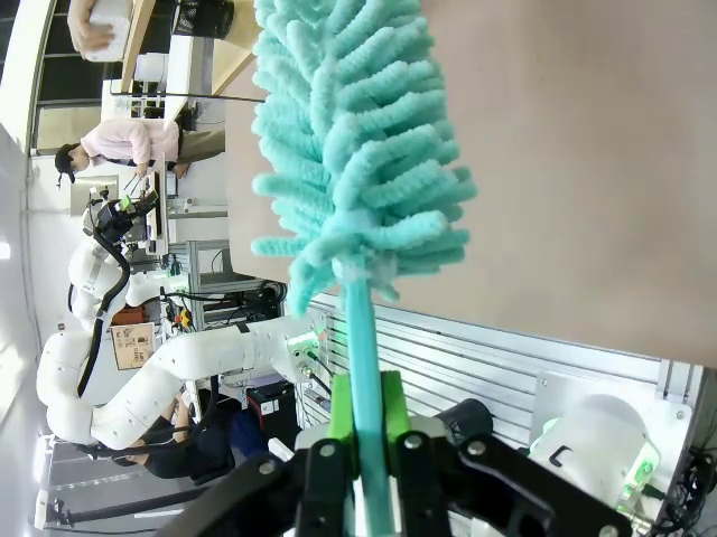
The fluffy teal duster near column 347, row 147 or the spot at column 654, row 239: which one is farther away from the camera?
The spot at column 654, row 239

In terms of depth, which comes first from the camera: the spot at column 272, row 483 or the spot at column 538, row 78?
The spot at column 272, row 483

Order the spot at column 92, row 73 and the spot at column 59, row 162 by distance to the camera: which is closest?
The spot at column 59, row 162

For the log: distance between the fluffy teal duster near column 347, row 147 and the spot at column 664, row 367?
47.9 centimetres

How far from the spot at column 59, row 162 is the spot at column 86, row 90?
395.7 centimetres

